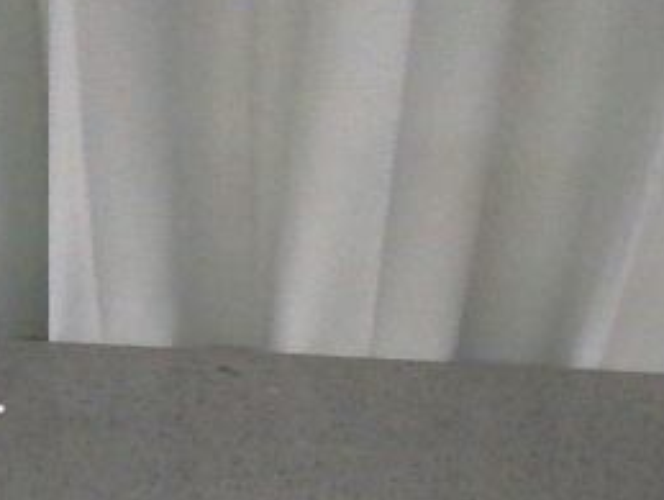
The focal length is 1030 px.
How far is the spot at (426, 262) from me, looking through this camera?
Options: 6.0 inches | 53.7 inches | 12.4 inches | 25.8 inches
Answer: 25.8 inches
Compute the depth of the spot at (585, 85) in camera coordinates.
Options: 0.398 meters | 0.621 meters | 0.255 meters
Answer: 0.621 meters
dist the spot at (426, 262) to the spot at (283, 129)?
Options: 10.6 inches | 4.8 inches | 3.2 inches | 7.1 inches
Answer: 4.8 inches
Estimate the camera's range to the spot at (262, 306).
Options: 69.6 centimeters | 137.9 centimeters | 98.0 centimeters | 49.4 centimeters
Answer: 69.6 centimeters
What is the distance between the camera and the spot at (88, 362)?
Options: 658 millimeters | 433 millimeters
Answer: 658 millimeters
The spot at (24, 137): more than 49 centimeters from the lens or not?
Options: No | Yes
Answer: Yes
